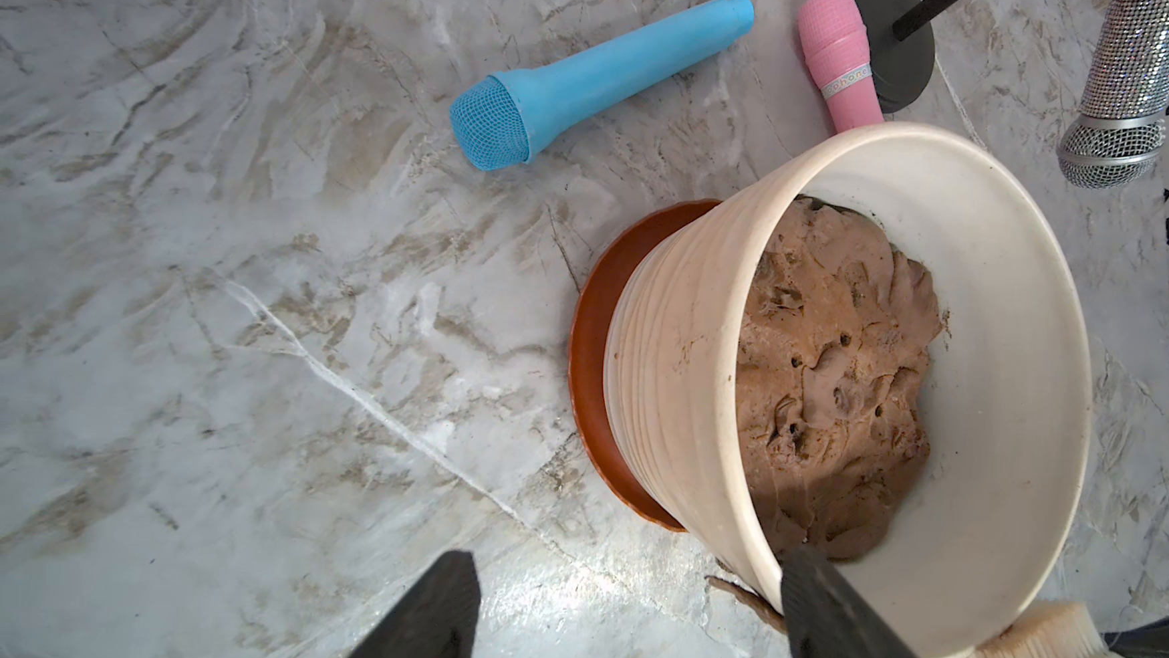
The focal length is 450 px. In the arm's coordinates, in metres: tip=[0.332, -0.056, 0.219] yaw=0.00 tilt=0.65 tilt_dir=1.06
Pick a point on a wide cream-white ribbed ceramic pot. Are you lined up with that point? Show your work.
Wide cream-white ribbed ceramic pot: at (960, 564)
Spot straight below the gripper: (519, 431)
Gap right in the picture ≈ 0.196 m
Gap up in the picture ≈ -0.051 m
Picture right, in the arm's axes = (cos(yaw), sin(yaw)) = (cos(0.00), sin(0.00)) = (1.000, 0.000)
Picture up, in the arm's axes = (-sin(yaw), cos(yaw)) = (0.000, 1.000)
Move = gap right * picture right + gap up * picture up = 0.196 * (1.000, 0.000) + (-0.051) * (0.000, 1.000) = (0.196, -0.051) m
Target = tip + move = (0.332, -0.056) + (0.196, -0.051) = (0.528, -0.107) m
Length of the move = sqrt(0.196^2 + (-0.051)^2) = 0.203 m
Lined up (within 0.02 m)? 0.203 >= 0.02, so no
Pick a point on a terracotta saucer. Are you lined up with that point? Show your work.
Terracotta saucer: at (585, 353)
Spot straight below the gripper: (519, 431)
Gap right in the picture ≈ 0.039 m
Gap up in the picture ≈ 0.047 m
Picture right, in the arm's axes = (cos(yaw), sin(yaw)) = (cos(0.00), sin(0.00)) = (1.000, 0.000)
Picture up, in the arm's axes = (-sin(yaw), cos(yaw)) = (0.000, 1.000)
Move = gap right * picture right + gap up * picture up = 0.039 * (1.000, 0.000) + 0.047 * (0.000, 1.000) = (0.039, 0.047) m
Target = tip + move = (0.332, -0.056) + (0.039, 0.047) = (0.371, -0.009) m
Length of the move = sqrt(0.039^2 + 0.047^2) = 0.061 m
Lined up (within 0.02 m)? 0.061 >= 0.02, so no
